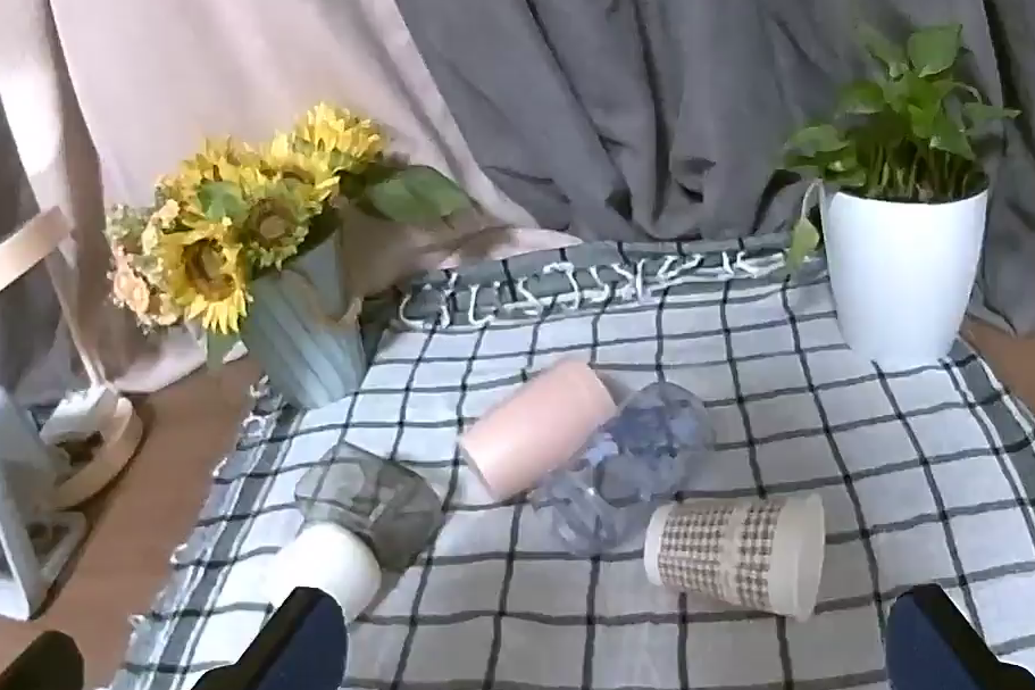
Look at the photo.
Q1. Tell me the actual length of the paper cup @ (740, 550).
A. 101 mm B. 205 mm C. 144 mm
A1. A.

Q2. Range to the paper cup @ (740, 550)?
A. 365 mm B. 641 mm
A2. A.

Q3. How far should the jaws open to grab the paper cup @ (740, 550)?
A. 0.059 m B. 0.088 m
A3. A.

